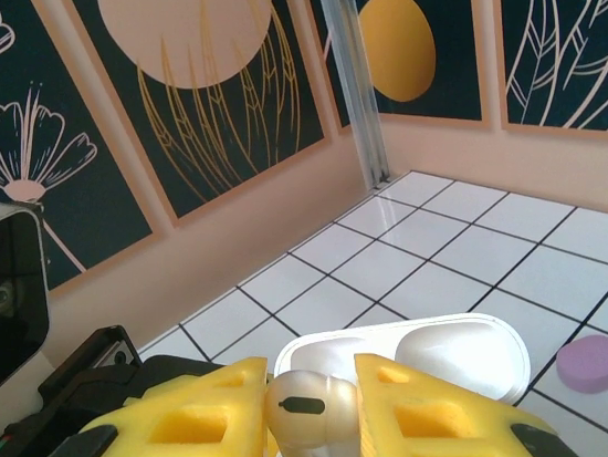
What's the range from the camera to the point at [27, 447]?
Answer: approx. 10.9 centimetres
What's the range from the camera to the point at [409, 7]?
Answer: approx. 65.3 centimetres
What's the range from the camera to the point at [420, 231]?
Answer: approx. 65.8 centimetres
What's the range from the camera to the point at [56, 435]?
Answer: approx. 11.6 centimetres
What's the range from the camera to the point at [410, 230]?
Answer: approx. 66.9 centimetres
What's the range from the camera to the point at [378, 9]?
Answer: approx. 70.1 centimetres
